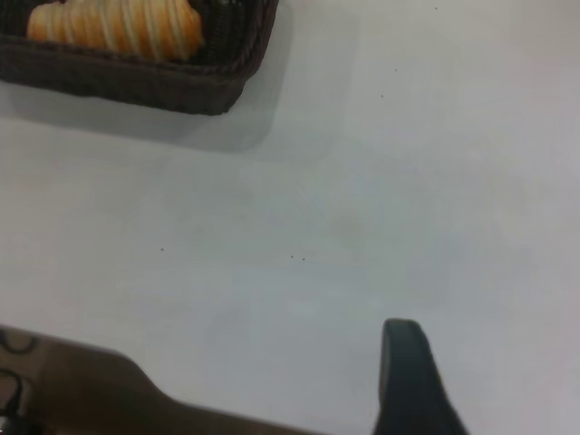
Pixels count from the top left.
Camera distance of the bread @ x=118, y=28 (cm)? About 49.0 centimetres
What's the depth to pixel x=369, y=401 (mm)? About 408 millimetres
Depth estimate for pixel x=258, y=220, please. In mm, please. About 475 millimetres
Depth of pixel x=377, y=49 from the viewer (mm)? About 566 millimetres
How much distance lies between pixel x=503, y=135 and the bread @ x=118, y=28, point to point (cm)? About 36.3 centimetres
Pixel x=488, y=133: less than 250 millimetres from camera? Nope
